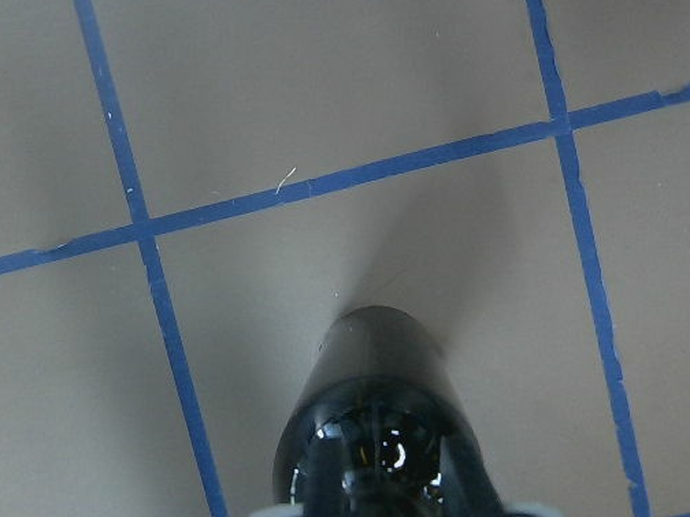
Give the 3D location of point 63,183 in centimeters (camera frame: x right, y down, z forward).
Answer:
(-16.2, -4.3, 36.3)

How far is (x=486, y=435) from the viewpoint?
14.52 inches

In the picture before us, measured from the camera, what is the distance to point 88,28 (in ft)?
1.153

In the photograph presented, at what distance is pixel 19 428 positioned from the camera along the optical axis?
38.3 centimetres

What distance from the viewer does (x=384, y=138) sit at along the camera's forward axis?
1.151ft

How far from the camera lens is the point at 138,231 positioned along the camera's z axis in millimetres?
364

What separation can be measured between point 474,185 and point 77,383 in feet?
0.850

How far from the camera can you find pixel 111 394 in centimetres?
37.7

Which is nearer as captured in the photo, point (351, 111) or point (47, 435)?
point (351, 111)

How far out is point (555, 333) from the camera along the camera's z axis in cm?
36.0

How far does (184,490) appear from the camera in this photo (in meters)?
0.383

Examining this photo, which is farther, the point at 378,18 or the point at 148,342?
the point at 148,342

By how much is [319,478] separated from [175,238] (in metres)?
0.250

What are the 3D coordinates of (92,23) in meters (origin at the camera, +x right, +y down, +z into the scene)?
(-0.142, -0.132, 0.351)

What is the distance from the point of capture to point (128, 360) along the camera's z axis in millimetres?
374

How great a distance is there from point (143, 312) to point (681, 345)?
0.308 metres

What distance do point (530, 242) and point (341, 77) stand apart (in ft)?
0.460

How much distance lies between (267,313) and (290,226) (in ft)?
0.173

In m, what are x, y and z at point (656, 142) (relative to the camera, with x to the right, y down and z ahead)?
(0.171, -0.064, 0.344)

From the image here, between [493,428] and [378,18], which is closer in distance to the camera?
[378,18]

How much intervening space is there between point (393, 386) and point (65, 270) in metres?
0.237
